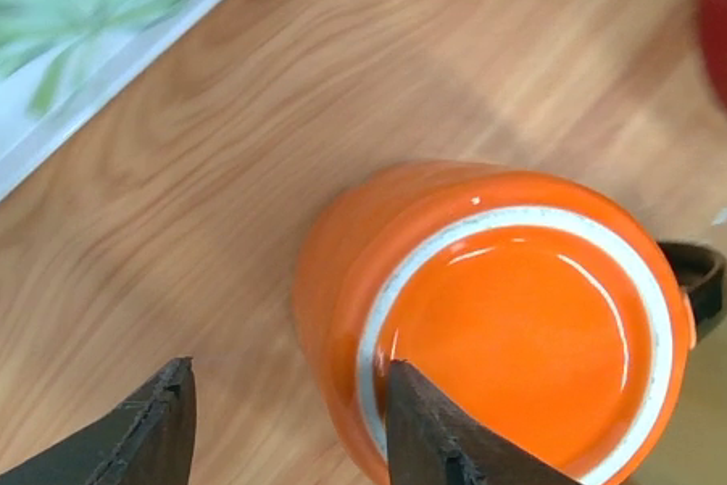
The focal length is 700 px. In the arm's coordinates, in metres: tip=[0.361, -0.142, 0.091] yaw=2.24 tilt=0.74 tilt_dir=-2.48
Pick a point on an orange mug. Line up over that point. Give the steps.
Orange mug: at (484, 274)
Spot straight below the gripper: (287, 312)
Offset right in the image ≈ 0.040 m
Offset up in the image ≈ 0.022 m
Image right, in the arm's axes = (cos(yaw), sin(yaw)) = (cos(2.24), sin(2.24)) = (-0.620, 0.784)
Image up, in the arm's axes = (-sin(yaw), cos(yaw)) = (-0.784, -0.620)
Move = offset right * image right + offset up * image up = 0.040 * (-0.620, 0.784) + 0.022 * (-0.784, -0.620) = (-0.042, 0.018) m
Target = tip + move = (0.361, -0.142) + (-0.042, 0.018) = (0.319, -0.124) m
Distance to move = sqrt((-0.042)^2 + 0.018^2) = 0.046 m
Lined up already (within 0.02 m)? 0.046 >= 0.02, so no
